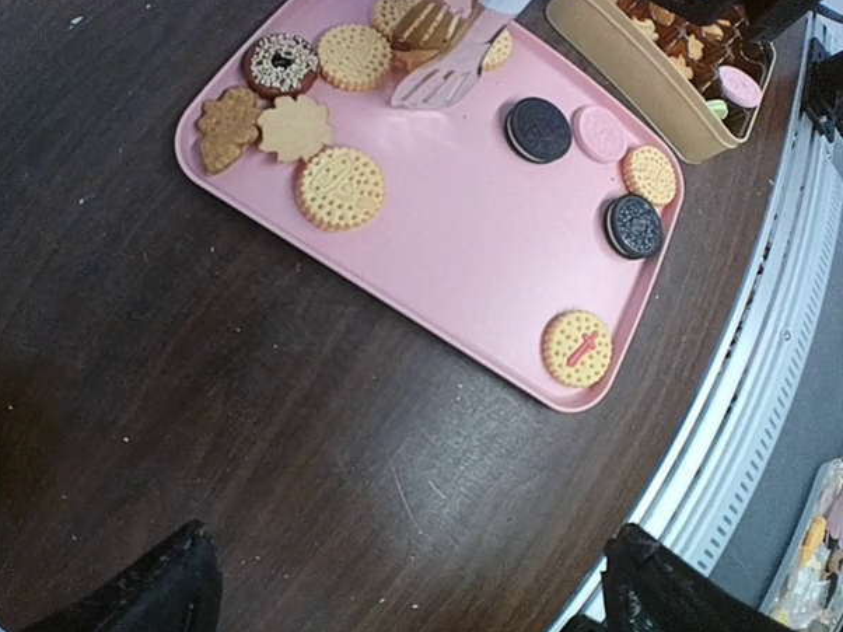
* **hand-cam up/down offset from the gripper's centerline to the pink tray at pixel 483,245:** 0.9 centimetres up
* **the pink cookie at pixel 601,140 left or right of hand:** right
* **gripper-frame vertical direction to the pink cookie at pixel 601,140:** up
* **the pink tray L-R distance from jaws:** 4.3 centimetres right
